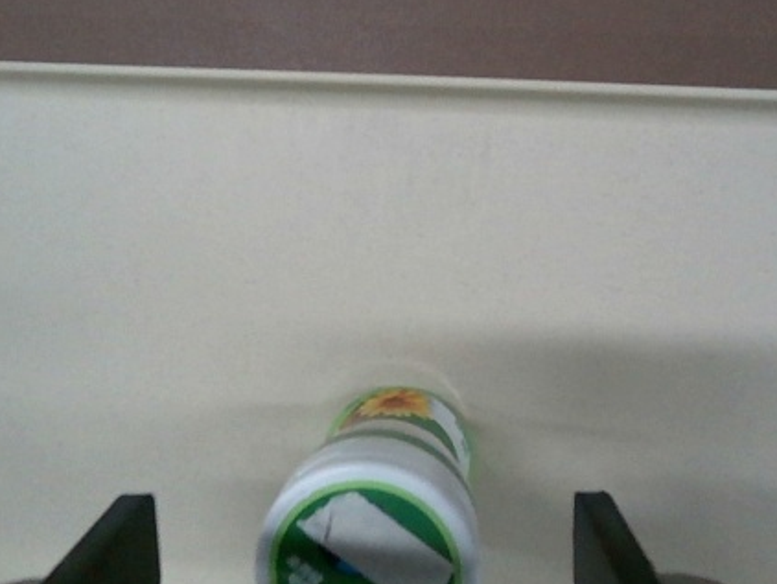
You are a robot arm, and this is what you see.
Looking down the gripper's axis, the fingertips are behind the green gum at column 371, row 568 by 1 centimeter.
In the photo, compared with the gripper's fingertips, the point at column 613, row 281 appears higher.
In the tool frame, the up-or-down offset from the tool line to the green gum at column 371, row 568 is 2 centimeters down.
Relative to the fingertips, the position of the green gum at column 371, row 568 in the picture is lower.
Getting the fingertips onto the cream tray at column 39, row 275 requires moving 13 centimeters to the left, 3 centimeters up and 11 centimeters forward.
